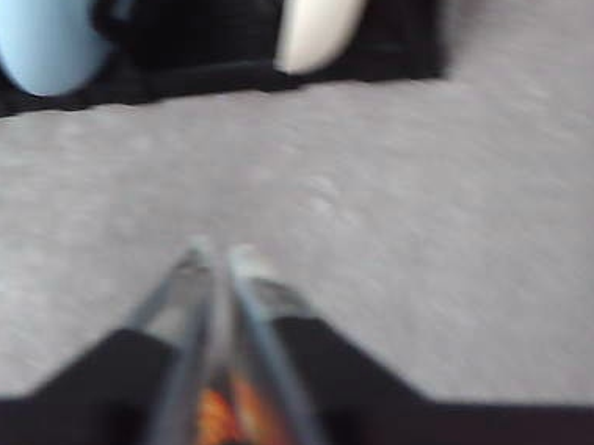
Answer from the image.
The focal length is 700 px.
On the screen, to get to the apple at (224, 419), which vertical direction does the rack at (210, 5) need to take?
down

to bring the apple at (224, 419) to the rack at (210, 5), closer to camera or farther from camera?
farther

